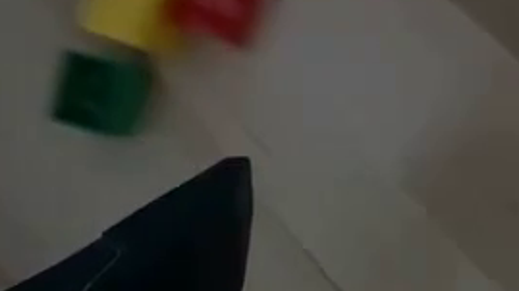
I'd like to know the width of the green block at (105, 83).
0.037 meters
Can you tell how far the green block at (105, 83) is from the camera?
0.265 meters
